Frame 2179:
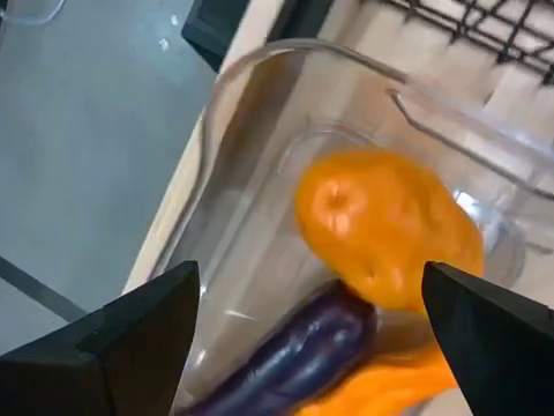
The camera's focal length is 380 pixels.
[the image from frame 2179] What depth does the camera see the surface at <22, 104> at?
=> Around 113.7 centimetres.
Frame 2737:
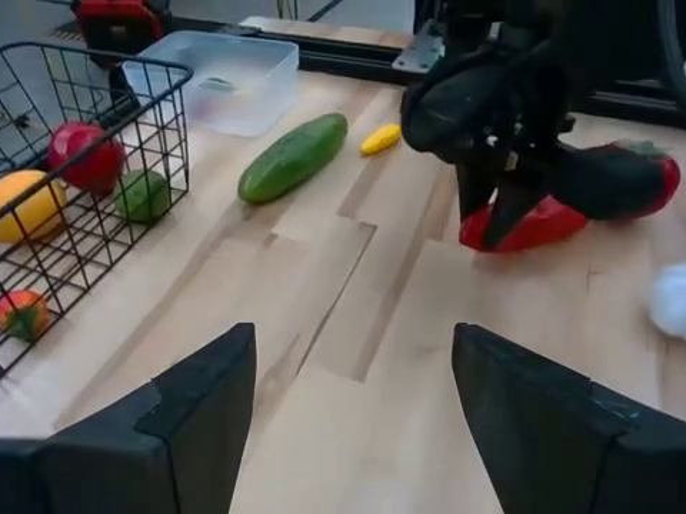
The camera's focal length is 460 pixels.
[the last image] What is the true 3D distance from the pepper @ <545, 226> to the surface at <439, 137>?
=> Around 16.7 centimetres.
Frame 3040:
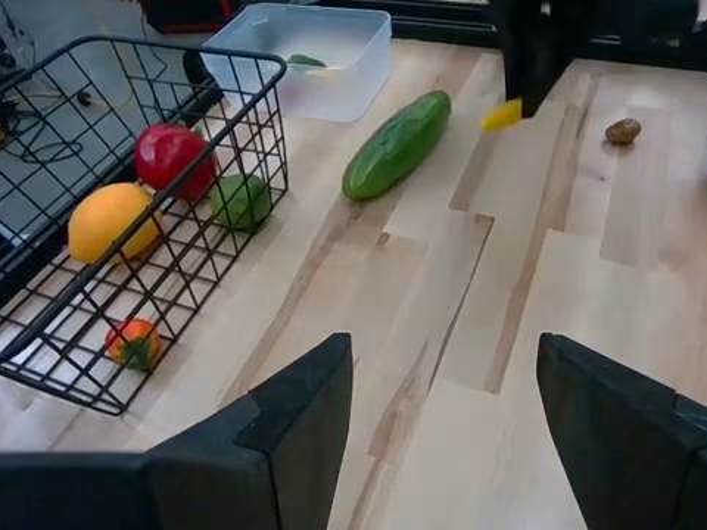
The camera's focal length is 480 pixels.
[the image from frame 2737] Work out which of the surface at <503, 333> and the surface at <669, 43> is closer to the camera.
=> The surface at <669, 43>.
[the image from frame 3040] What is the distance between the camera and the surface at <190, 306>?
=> Around 39.4 centimetres.
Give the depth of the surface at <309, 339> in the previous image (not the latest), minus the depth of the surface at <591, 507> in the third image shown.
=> 26.1 centimetres.
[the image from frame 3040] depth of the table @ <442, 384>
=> Around 31.4 centimetres.
